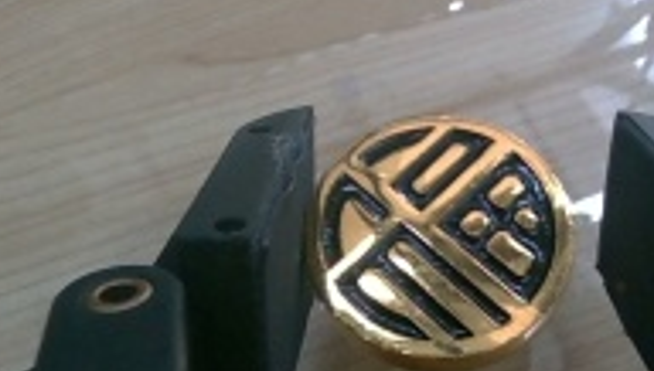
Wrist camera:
(1) please estimate depth for the spot at x=584, y=260
Solution: 10.7 centimeters
(2) Compute the depth of the spot at x=587, y=270 in camera coordinates.
Solution: 10.8 centimeters
(3) How far is the spot at x=546, y=148 from where the picture was taken?
Solution: 13.2 centimeters
(4) How far do you reckon the spot at x=587, y=270 is from the spot at x=236, y=325?
Solution: 5.8 centimeters
(5) What's the camera depth reading for the spot at x=236, y=325?
Solution: 7.4 centimeters
